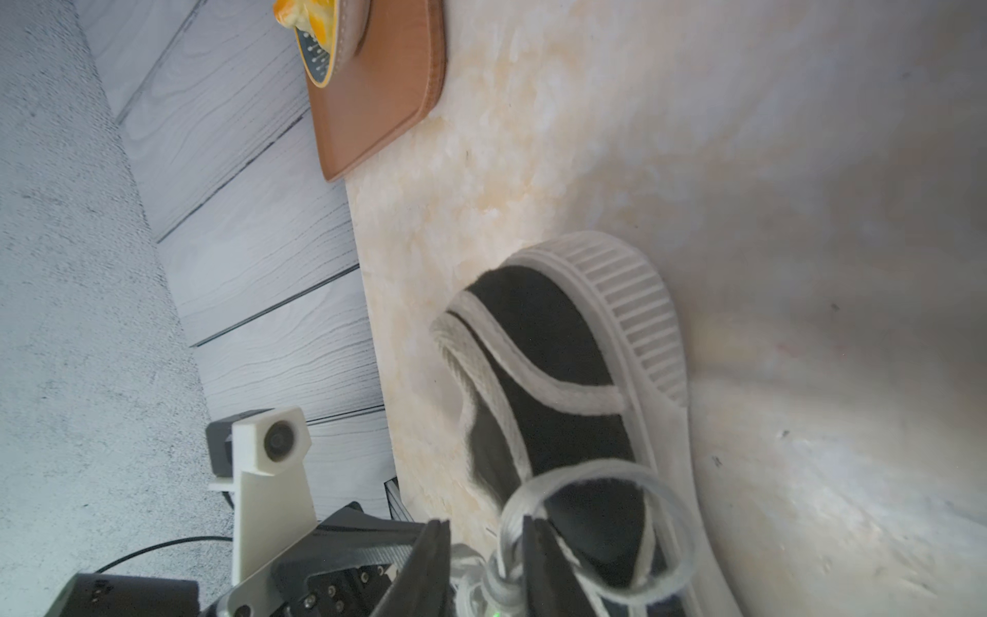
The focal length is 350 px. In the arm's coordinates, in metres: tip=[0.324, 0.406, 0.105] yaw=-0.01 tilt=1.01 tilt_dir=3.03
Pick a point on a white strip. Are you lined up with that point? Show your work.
White strip: at (577, 399)
Where the gripper would land if lowered vertically: (497, 520)
Gap right in the picture ≈ 0.000 m
Gap up in the picture ≈ 0.026 m
Picture right, in the arm's axes = (cos(yaw), sin(yaw)) = (cos(-0.01), sin(-0.01)) = (1.000, -0.010)
Picture up, in the arm's axes = (-sin(yaw), cos(yaw)) = (0.010, 1.000)
Move = gap right * picture right + gap up * picture up = 0.000 * (1.000, -0.010) + 0.026 * (0.010, 1.000) = (0.000, 0.026) m
New position = tip + move = (0.324, 0.406) + (0.000, 0.026) = (0.324, 0.432) m
Distance to move = sqrt(0.000^2 + 0.026^2) = 0.026 m
Lined up (within 0.02 m)? 0.026 >= 0.02, so no
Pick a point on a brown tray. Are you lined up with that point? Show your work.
Brown tray: at (375, 99)
Where the gripper would land if lowered vertically: (497, 520)
Gap right in the picture ≈ -0.298 m
Gap up in the picture ≈ 0.145 m
Picture right, in the arm's axes = (cos(yaw), sin(yaw)) = (cos(-0.01), sin(-0.01)) = (1.000, -0.010)
Picture up, in the arm's axes = (-sin(yaw), cos(yaw)) = (0.010, 1.000)
Move = gap right * picture right + gap up * picture up = -0.298 * (1.000, -0.010) + 0.145 * (0.010, 1.000) = (-0.297, 0.148) m
New position = tip + move = (0.324, 0.406) + (-0.297, 0.148) = (0.027, 0.554) m
Distance to move = sqrt((-0.297)^2 + 0.148^2) = 0.332 m
Lined up (within 0.02 m)? 0.332 >= 0.02, so no
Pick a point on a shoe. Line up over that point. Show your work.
Shoe: at (570, 301)
Where the gripper would land if lowered vertically: (497, 520)
Gap right in the picture ≈ -0.014 m, after correcting for the viewing angle (in raw pixels, the point is right of the landing spot)
Gap up in the picture ≈ 0.049 m
Picture right, in the arm's axes = (cos(yaw), sin(yaw)) = (cos(-0.01), sin(-0.01)) = (1.000, -0.010)
Picture up, in the arm's axes = (-sin(yaw), cos(yaw)) = (0.010, 1.000)
Move = gap right * picture right + gap up * picture up = -0.014 * (1.000, -0.010) + 0.049 * (0.010, 1.000) = (-0.014, 0.049) m
New position = tip + move = (0.324, 0.406) + (-0.014, 0.049) = (0.310, 0.455) m
Distance to move = sqrt((-0.014)^2 + 0.049^2) = 0.051 m
Already lined up (within 0.02 m)? 0.051 >= 0.02, so no
